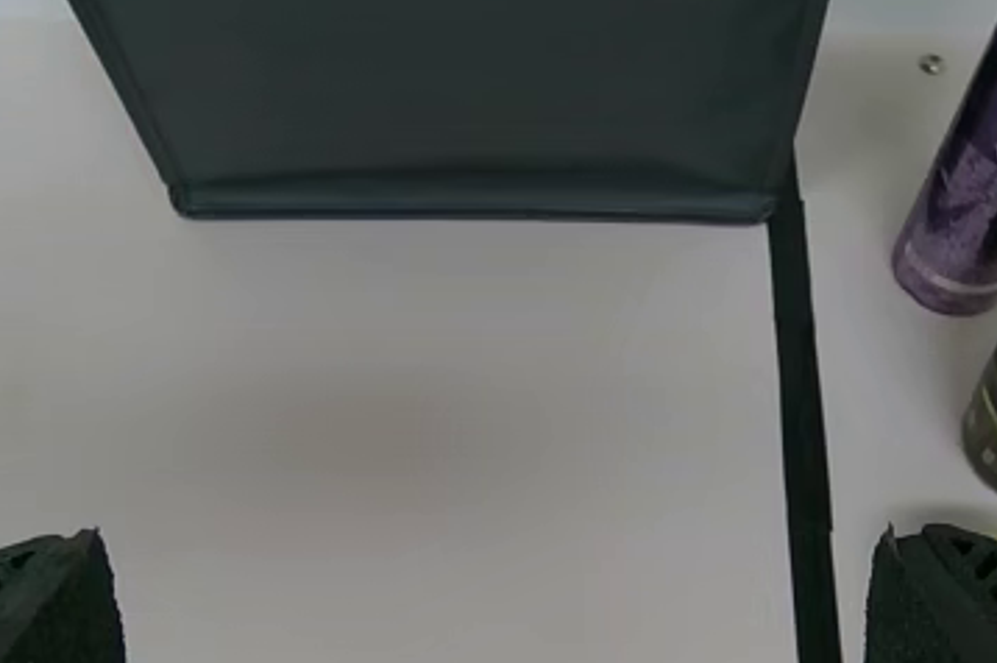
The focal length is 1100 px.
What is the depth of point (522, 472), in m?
0.478
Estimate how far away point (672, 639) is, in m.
0.448
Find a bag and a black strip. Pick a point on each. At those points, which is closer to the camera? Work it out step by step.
Bag: at (352, 18), depth ≈ 42.5 cm
Black strip: at (797, 344), depth ≈ 50.8 cm
Compare the depths: 42.5 < 50.8
Closer to the camera: bag
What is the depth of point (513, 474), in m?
0.478
